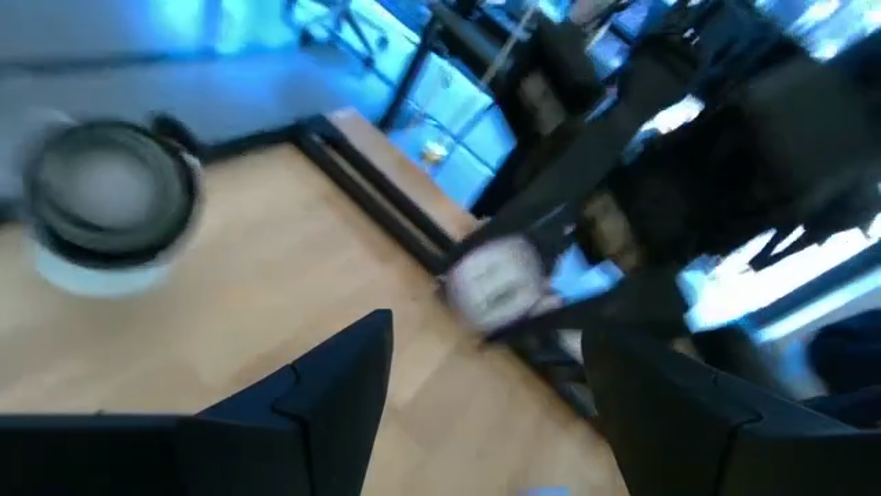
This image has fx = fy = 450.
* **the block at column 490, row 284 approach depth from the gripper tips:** 5cm.
